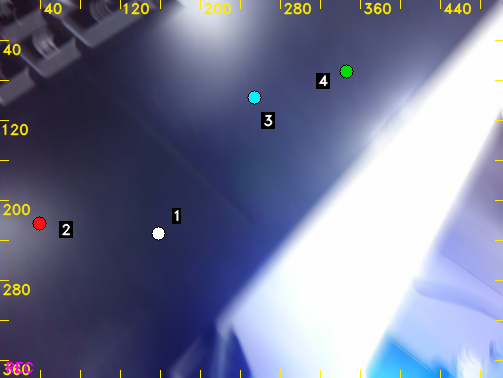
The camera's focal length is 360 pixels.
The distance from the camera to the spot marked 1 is 0.093 m.
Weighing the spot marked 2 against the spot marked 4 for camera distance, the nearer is the spot marked 2.
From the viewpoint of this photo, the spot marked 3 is 0.113 m away.
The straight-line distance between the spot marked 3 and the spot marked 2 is 0.070 m.
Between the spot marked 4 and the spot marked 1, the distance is 0.081 m.
